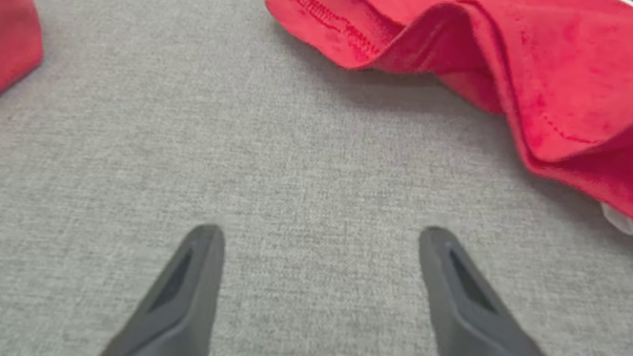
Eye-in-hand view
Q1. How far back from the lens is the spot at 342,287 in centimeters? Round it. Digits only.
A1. 14

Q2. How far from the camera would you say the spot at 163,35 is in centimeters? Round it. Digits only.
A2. 24

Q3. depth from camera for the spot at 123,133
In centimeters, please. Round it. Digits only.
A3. 19

